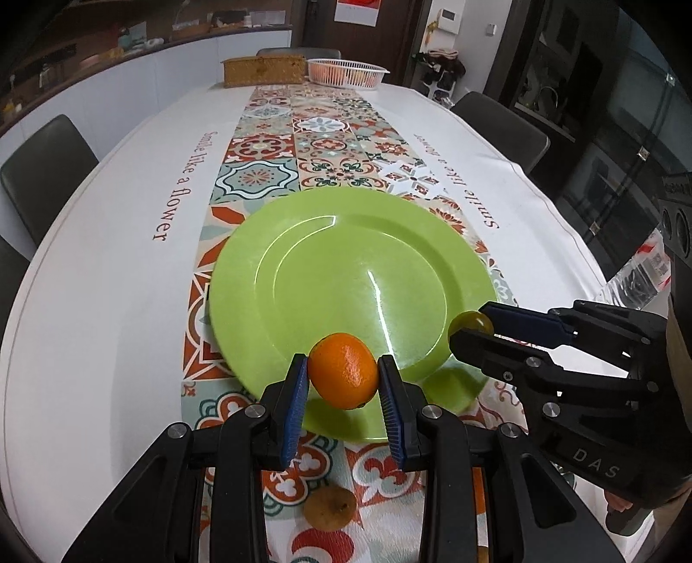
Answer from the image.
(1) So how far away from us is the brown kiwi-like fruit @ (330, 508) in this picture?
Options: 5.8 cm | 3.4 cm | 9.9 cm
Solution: 9.9 cm
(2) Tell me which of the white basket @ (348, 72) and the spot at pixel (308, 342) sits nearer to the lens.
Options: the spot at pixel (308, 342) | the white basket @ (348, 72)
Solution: the spot at pixel (308, 342)
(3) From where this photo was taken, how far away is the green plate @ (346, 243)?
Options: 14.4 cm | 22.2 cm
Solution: 22.2 cm
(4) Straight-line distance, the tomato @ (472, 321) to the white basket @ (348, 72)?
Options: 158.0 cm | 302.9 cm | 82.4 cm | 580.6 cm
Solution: 82.4 cm
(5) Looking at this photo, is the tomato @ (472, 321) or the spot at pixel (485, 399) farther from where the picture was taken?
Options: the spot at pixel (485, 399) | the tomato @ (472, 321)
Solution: the spot at pixel (485, 399)
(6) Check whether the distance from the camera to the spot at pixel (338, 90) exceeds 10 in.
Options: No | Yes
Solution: Yes
